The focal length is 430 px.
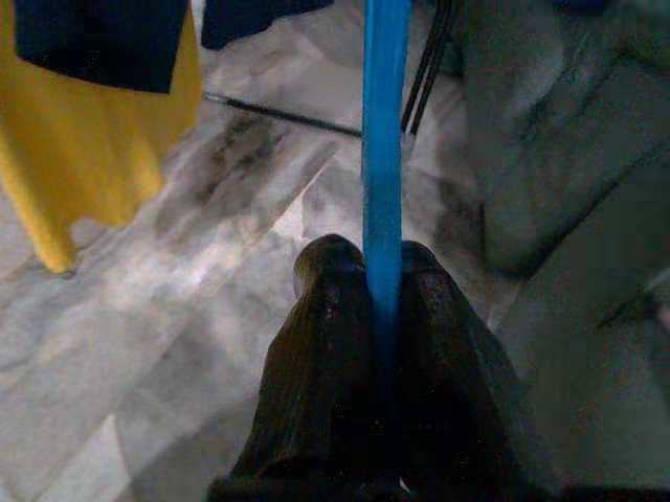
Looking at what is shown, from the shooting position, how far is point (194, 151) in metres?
0.916

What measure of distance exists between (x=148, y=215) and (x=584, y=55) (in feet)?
2.541

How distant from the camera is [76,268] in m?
0.734

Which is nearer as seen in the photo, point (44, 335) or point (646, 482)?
point (646, 482)

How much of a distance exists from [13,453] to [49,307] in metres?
0.216

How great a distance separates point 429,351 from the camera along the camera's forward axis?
0.062m

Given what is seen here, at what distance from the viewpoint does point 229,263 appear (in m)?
0.789

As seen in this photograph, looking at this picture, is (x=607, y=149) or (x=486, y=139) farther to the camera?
(x=486, y=139)

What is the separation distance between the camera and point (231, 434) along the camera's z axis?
63.1cm

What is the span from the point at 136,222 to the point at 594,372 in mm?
765

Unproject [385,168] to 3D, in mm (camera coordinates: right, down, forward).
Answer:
(8, -13, 70)

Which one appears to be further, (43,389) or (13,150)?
(43,389)

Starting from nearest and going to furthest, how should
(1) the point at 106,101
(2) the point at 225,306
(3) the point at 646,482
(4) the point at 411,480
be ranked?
(4) the point at 411,480 → (3) the point at 646,482 → (1) the point at 106,101 → (2) the point at 225,306

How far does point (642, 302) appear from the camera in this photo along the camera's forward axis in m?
0.414

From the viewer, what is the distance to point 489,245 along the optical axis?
852 mm

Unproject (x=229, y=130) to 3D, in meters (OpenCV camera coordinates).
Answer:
(-0.243, -0.266, 0.966)

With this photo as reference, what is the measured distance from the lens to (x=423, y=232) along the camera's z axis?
35.63 inches

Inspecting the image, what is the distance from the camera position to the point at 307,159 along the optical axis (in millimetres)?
958

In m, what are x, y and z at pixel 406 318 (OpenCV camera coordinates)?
(0.011, 0.011, 0.066)

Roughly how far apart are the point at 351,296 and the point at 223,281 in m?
0.730

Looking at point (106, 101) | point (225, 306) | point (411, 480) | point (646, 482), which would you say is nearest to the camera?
point (411, 480)

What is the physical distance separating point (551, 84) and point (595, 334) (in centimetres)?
38.9

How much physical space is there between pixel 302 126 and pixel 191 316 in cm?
52.7
